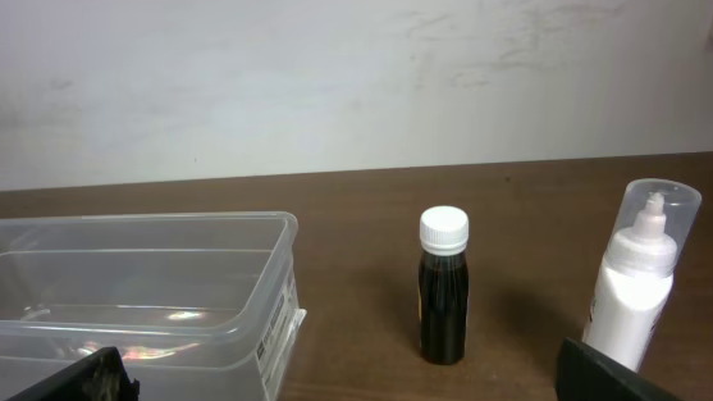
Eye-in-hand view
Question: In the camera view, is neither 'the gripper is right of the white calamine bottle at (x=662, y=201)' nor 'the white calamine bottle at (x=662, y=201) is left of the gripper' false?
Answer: No

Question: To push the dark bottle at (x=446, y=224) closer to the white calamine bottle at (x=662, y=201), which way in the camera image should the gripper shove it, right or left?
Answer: Right

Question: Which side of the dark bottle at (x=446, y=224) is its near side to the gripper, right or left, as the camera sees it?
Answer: Left

